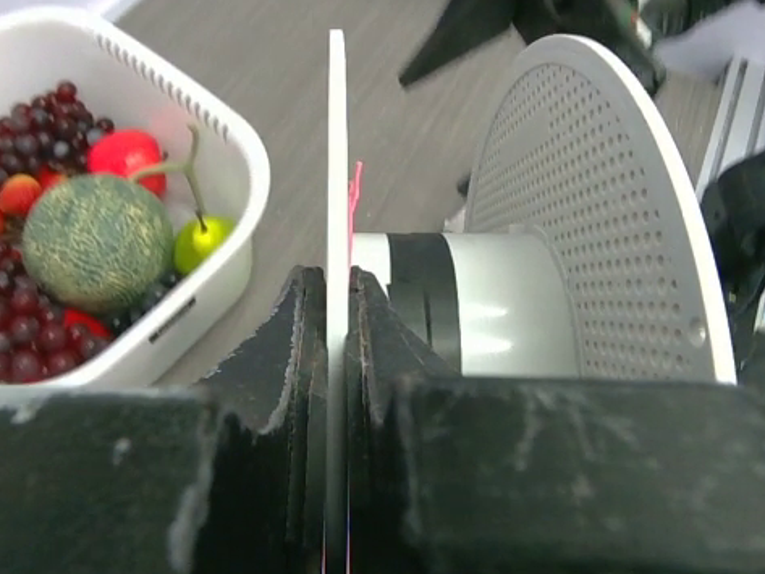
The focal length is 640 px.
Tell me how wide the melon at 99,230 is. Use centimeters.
11.0
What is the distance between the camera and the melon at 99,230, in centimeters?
49.3
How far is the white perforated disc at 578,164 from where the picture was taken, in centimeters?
15.5
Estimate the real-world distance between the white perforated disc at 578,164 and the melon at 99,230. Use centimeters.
42.1
